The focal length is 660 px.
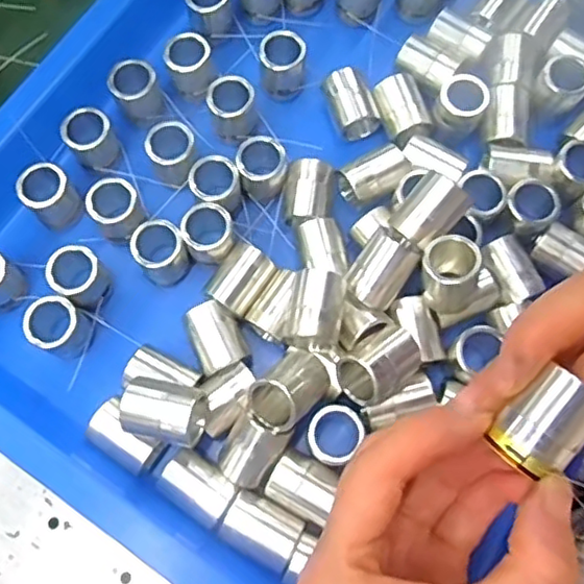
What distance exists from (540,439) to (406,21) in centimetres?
25.1

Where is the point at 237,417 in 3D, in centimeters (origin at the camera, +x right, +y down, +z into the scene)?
(-2.3, 5.2, 28.0)

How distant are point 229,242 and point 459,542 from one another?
0.515 feet

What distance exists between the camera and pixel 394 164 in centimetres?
31.2

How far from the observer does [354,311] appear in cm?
29.0

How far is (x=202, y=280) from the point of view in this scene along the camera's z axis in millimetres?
321

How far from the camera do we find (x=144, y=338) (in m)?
0.311

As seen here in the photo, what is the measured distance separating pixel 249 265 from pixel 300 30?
0.142 m

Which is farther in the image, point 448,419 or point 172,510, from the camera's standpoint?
point 172,510

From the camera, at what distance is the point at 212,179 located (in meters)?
0.321

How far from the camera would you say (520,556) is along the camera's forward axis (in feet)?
0.606

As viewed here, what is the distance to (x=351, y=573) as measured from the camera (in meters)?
0.201

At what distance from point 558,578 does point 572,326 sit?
6.7cm

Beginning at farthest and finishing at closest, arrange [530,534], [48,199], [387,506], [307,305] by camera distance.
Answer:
[48,199]
[307,305]
[387,506]
[530,534]

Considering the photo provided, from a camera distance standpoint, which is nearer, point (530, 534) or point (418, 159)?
point (530, 534)

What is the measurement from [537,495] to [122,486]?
0.162 m

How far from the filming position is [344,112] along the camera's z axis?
12.72 inches

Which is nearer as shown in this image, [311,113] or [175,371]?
[175,371]

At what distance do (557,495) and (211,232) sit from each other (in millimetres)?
191

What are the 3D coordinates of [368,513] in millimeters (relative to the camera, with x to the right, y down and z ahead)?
(23, 66, 205)

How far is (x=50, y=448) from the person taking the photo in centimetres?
26.7

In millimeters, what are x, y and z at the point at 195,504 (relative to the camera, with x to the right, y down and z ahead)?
(-40, 86, 275)

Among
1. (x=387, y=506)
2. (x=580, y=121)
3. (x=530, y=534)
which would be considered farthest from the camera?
(x=580, y=121)
